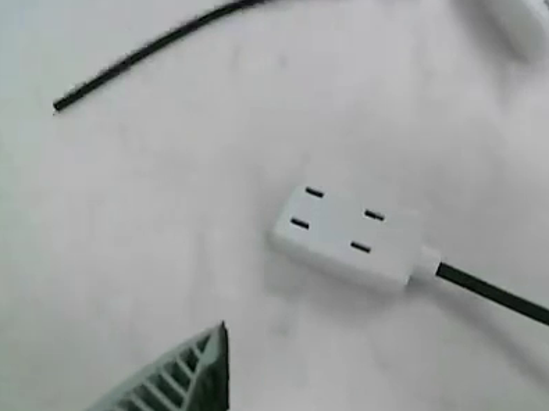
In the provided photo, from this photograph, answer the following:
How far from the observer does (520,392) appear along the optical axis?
20.2cm

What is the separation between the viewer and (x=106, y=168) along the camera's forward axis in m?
0.249

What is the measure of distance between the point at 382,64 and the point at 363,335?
0.106 meters

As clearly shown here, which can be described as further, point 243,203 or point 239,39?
point 239,39

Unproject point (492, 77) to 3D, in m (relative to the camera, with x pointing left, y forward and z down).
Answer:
(-0.082, 0.241, -0.048)

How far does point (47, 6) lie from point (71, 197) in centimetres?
9.5

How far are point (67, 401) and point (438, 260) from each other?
14.0 centimetres

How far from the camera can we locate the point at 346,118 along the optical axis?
243 mm

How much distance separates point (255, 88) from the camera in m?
0.253

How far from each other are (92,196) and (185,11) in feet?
0.294

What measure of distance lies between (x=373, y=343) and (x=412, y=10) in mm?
134

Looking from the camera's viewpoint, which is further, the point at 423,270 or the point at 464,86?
the point at 464,86

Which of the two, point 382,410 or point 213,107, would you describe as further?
point 213,107

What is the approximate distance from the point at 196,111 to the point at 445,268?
0.373 ft

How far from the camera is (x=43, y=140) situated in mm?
257

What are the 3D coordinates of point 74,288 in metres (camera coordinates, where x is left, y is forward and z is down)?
(0.075, 0.233, 0.031)

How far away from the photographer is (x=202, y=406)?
0.342ft

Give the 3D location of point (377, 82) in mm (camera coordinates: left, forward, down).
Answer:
(-40, 247, -48)

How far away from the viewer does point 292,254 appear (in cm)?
22.6

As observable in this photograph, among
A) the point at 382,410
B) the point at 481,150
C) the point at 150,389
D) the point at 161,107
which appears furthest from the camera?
the point at 161,107

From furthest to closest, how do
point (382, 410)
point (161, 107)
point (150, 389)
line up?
point (161, 107), point (382, 410), point (150, 389)

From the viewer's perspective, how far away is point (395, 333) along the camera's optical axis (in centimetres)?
21.3

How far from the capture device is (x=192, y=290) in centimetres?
22.7
